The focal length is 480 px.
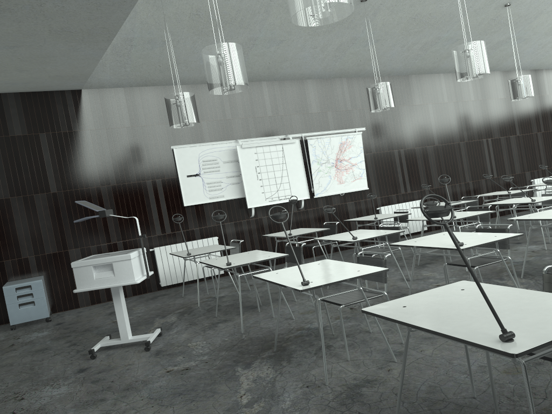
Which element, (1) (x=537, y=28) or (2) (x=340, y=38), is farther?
(1) (x=537, y=28)

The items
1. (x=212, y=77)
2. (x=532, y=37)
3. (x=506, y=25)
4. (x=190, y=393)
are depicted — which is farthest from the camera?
(x=532, y=37)

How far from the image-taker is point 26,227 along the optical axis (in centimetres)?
687

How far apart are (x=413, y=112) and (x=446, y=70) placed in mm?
1269

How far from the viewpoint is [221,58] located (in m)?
4.09

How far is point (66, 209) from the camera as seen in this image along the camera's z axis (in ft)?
23.3

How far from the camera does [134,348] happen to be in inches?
182

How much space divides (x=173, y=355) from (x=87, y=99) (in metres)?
4.69

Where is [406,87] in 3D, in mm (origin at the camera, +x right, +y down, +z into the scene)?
(2685, -2452, 9817)

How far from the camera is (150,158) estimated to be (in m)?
7.63

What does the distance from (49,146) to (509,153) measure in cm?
947

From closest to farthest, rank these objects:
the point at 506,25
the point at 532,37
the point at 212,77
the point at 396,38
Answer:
1. the point at 212,77
2. the point at 396,38
3. the point at 506,25
4. the point at 532,37

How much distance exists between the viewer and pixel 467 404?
8.64 ft

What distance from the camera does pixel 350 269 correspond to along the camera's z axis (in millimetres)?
3487

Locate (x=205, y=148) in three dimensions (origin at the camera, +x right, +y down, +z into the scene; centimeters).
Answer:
(-117, -97, 796)

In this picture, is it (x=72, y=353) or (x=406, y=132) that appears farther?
(x=406, y=132)

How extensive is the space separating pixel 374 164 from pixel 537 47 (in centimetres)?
458

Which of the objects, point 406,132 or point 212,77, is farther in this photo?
point 406,132

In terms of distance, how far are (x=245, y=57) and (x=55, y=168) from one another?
11.0 feet

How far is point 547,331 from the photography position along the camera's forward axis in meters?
1.74

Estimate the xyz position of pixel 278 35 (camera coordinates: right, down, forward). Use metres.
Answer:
(0.04, -2.63, 7.31)

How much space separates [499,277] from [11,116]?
22.3ft

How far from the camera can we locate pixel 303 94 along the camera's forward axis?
29.0ft
